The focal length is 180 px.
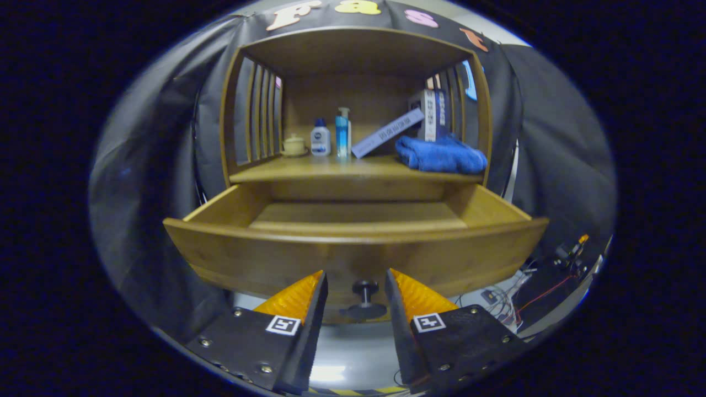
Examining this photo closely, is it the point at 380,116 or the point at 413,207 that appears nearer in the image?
the point at 413,207

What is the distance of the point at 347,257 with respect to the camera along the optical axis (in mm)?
143

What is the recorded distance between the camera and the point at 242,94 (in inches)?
18.47

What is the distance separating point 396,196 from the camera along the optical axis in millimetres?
464

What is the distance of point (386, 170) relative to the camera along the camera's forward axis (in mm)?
326

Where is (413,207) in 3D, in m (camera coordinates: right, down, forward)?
(0.138, 0.005, 0.434)

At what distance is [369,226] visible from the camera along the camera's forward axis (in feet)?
1.161

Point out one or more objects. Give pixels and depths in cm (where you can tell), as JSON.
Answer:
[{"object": "countertop", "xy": [331, 168], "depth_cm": 34.4}, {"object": "white bottle", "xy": [320, 139], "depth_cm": 51.4}, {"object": "leaning box", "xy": [388, 133], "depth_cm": 44.7}, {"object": "knob", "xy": [365, 298]}, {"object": "cabinet", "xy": [353, 55]}, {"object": "small cup", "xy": [293, 145], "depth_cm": 50.7}]

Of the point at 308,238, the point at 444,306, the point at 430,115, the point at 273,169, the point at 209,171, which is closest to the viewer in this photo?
the point at 444,306

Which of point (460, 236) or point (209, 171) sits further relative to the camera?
point (209, 171)

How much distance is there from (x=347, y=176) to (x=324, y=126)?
320mm

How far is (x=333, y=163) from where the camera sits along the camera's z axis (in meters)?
0.402

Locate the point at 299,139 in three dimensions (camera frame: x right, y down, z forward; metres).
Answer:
(-0.183, -0.242, 0.517)

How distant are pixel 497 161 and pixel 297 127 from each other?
37.74 inches

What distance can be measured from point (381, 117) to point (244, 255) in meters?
0.630

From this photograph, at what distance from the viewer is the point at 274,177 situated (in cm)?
29.8

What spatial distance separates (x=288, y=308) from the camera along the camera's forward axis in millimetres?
84

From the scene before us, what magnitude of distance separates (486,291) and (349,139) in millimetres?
982
